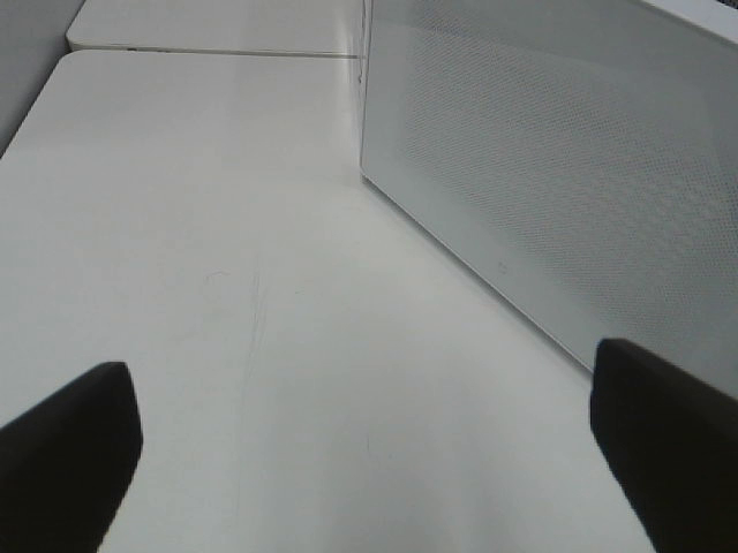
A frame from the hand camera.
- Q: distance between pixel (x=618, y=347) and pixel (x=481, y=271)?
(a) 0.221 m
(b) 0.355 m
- b
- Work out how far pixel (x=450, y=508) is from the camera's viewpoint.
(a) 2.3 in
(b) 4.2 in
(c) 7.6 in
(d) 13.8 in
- d
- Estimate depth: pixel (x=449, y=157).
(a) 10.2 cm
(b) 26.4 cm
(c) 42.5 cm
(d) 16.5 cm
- c
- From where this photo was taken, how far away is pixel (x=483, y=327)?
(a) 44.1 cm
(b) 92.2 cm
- a
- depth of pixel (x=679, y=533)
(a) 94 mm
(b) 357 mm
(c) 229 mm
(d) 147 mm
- a
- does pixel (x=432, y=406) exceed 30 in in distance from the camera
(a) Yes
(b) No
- b
